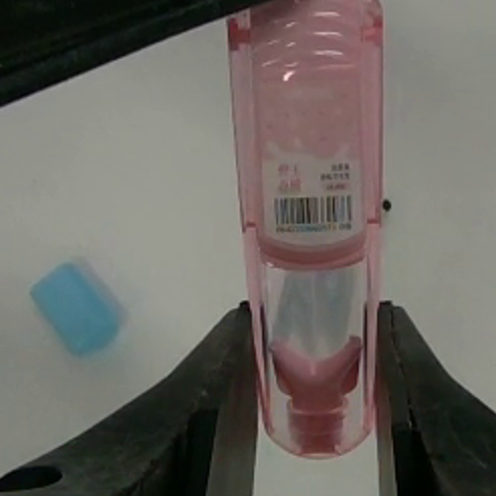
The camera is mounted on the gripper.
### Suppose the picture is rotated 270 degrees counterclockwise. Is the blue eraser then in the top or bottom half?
Top.

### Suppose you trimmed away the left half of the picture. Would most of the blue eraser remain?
No.

